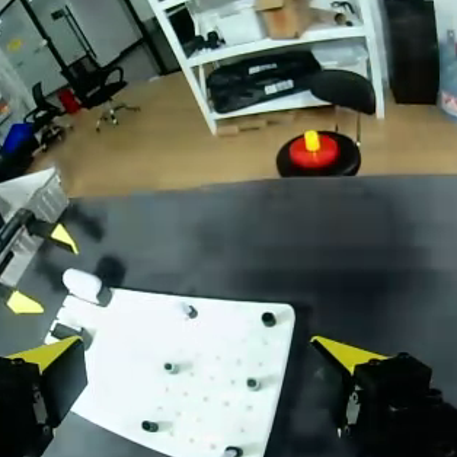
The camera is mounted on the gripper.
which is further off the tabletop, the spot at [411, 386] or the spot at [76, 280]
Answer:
The spot at [411, 386]
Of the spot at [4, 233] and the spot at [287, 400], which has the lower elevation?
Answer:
The spot at [287, 400]
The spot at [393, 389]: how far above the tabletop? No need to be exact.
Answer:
~18 cm
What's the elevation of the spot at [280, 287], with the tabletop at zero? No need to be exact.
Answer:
~0 cm
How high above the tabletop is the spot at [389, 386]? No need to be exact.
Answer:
~18 cm
